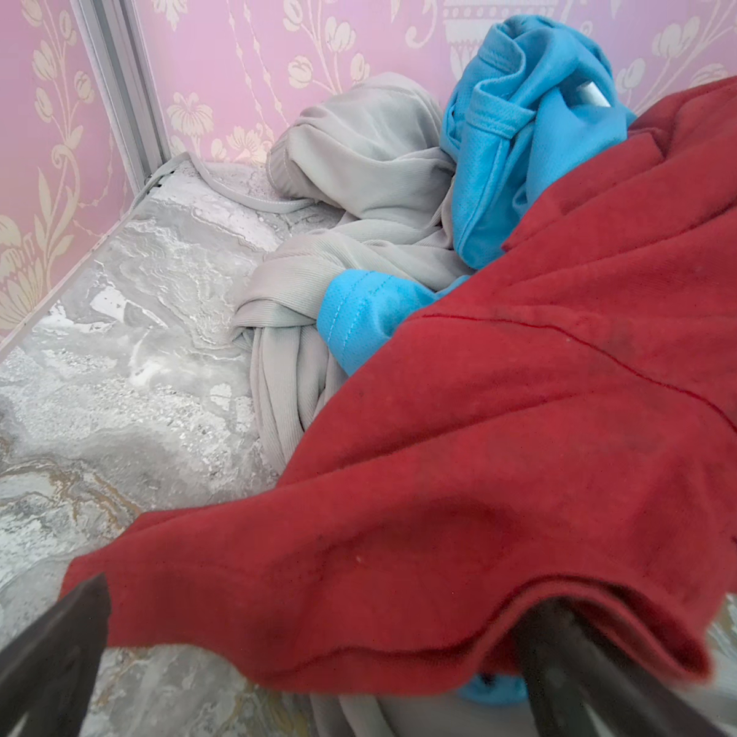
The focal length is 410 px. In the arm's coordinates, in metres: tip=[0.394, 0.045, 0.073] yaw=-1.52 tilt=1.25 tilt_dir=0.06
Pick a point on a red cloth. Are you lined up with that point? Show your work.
Red cloth: pixel (663, 364)
Spot straight below the gripper: (308, 665)
Offset right in the image ~ 0.109 m
Offset up in the image ~ 0.057 m
Image right, in the arm's axes = (cos(yaw), sin(yaw)) = (cos(-1.52), sin(-1.52)) = (0.051, -0.999)
Image up, in the arm's axes = (-sin(yaw), cos(yaw)) = (0.999, 0.051)
Move = offset right * image right + offset up * image up = 0.109 * (0.051, -0.999) + 0.057 * (0.999, 0.051) = (0.063, -0.106) m
Target = tip + move = (0.394, 0.045) + (0.063, -0.106) = (0.457, -0.061) m
Length of the move = sqrt(0.063**2 + (-0.106)**2) = 0.123 m
Lined up (within 0.02 m)? 0.123 >= 0.02, so no
